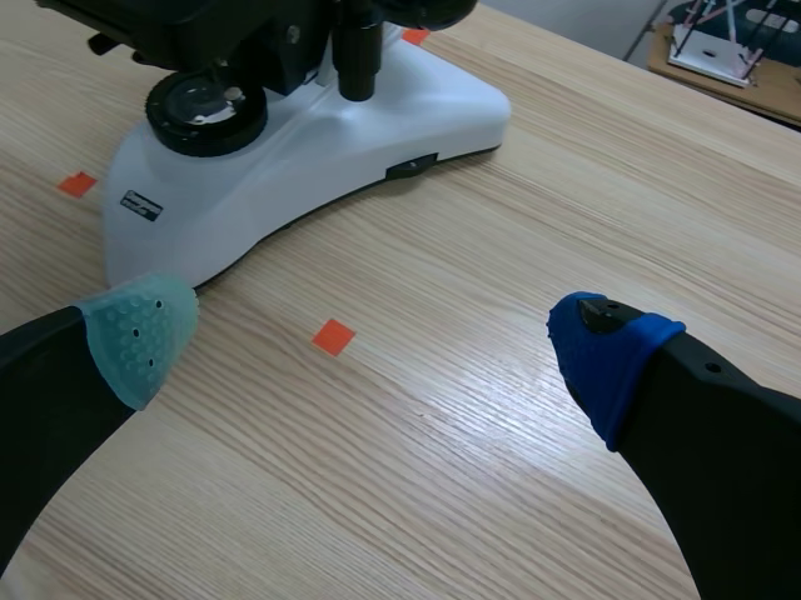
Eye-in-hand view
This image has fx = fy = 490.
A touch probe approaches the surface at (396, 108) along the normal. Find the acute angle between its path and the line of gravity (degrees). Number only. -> 23
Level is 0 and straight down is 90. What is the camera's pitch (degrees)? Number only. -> 60
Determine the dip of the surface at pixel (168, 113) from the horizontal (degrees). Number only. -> 9
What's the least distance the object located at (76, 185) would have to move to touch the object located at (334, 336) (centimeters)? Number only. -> 19.5
